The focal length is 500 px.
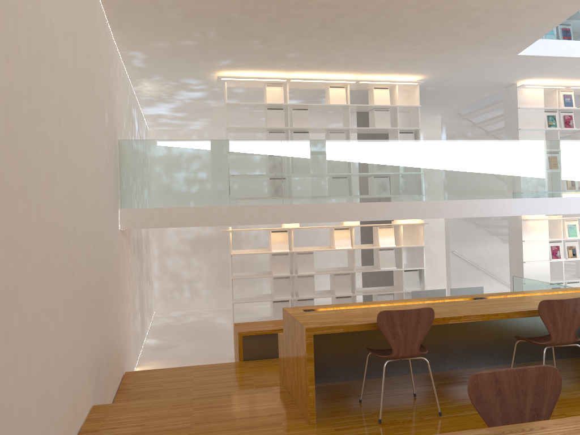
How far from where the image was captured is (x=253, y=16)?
200 inches

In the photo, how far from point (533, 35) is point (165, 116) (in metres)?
6.29

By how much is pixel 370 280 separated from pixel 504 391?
732cm

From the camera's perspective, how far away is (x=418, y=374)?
4061mm

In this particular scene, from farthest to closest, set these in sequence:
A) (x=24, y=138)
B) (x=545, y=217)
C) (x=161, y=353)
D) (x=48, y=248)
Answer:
(x=545, y=217) → (x=161, y=353) → (x=48, y=248) → (x=24, y=138)

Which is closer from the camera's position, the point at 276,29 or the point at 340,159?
the point at 276,29

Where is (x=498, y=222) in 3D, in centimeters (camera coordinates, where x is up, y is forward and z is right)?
(-11, 1016, 422)

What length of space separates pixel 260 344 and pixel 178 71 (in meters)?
3.70

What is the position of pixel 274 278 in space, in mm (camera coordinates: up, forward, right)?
(-891, 7286, -218)

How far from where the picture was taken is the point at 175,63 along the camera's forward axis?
6.32 m

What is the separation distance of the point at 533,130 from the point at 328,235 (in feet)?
16.3

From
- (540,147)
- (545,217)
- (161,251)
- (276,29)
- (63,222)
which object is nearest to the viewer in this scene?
(63,222)

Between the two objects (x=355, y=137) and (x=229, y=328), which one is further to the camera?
(x=355, y=137)

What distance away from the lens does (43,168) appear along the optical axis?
100 inches

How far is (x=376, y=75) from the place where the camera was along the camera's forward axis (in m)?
7.14

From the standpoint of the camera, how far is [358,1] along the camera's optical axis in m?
4.89

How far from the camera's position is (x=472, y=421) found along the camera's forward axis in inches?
122

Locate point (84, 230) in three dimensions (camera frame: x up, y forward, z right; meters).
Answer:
(-0.09, 3.54, -1.45)

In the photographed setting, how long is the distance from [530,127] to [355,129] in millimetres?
2847

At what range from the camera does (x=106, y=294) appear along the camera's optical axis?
4.39 meters

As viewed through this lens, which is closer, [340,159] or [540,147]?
[340,159]

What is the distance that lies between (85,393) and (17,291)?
1.59m

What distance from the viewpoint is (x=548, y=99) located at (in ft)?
26.8
